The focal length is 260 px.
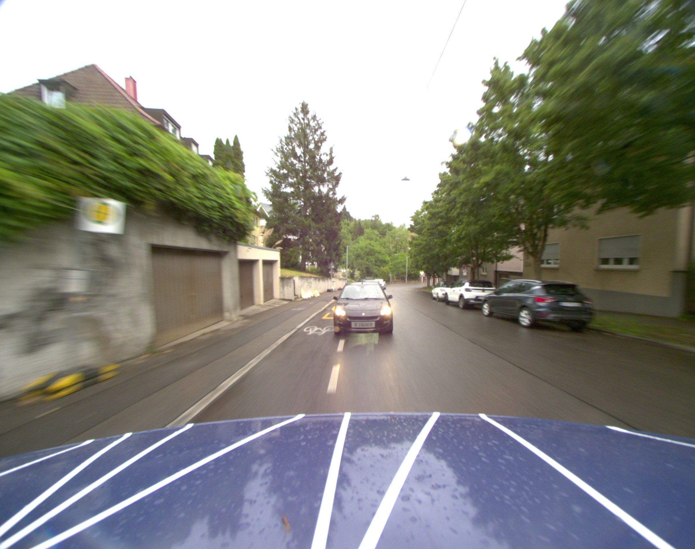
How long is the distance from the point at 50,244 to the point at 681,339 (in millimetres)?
13440

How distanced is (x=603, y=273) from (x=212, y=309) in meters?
17.3

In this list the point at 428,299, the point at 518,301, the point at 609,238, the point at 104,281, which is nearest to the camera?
the point at 104,281

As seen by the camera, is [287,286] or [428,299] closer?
[287,286]

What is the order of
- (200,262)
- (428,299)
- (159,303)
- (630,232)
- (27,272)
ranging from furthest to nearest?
(428,299), (630,232), (200,262), (159,303), (27,272)

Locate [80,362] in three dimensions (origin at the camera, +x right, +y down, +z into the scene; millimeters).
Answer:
(-4099, 1357, 3999)

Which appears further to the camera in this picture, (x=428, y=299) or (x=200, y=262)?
(x=428, y=299)

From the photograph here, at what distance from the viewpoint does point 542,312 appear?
301 inches

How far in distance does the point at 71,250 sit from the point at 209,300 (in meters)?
4.26

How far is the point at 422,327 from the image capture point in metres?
8.83

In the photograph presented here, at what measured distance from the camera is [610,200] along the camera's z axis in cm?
786

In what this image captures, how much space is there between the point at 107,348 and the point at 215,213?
3988mm

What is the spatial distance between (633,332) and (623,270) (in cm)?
628

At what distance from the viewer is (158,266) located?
19.8ft

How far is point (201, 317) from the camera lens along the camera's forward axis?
7.56m

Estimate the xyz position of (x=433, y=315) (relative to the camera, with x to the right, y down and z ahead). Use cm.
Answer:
(378, 181, 1153)

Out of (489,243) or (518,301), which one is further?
(489,243)

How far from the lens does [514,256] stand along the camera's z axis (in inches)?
790

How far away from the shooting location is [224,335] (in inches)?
303

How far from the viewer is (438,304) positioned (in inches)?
673

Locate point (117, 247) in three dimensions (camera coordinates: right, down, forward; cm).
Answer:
(-413, -48, 474)

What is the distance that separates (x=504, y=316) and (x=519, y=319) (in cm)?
92

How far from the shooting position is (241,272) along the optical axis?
448 inches
